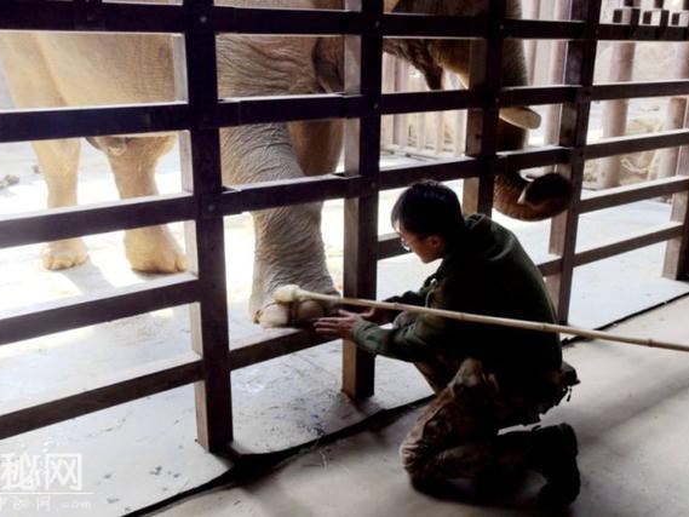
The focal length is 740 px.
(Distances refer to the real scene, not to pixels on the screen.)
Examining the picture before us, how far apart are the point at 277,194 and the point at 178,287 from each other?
1.41 feet

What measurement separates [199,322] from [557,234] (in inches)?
76.8

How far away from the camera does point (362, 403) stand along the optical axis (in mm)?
2871

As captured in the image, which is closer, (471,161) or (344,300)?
(344,300)

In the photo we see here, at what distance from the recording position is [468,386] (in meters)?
2.30

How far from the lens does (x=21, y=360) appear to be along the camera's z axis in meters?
3.19

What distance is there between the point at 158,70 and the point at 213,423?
1746mm

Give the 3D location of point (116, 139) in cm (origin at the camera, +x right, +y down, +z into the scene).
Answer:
(-129, -67, 413)

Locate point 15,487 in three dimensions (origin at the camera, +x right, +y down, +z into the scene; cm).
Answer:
(-105, 73, 232)

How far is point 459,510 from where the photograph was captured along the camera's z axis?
7.45ft

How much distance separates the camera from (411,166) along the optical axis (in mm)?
2736

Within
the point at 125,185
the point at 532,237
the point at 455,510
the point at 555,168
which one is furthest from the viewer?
the point at 532,237

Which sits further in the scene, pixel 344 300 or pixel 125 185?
pixel 125 185

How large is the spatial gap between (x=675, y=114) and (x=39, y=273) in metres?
4.94

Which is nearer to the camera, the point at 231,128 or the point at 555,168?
the point at 231,128

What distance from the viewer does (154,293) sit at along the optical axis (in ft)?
7.21

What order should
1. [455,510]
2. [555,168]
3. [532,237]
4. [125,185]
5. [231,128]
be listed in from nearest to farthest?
[455,510]
[231,128]
[555,168]
[125,185]
[532,237]

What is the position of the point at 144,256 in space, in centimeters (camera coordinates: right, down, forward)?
(-118, -1, 431)

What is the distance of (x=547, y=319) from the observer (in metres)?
2.31

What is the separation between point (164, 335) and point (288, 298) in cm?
118

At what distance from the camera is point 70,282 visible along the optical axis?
13.8 ft

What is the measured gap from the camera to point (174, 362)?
2319 mm

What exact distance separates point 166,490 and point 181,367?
0.39 meters
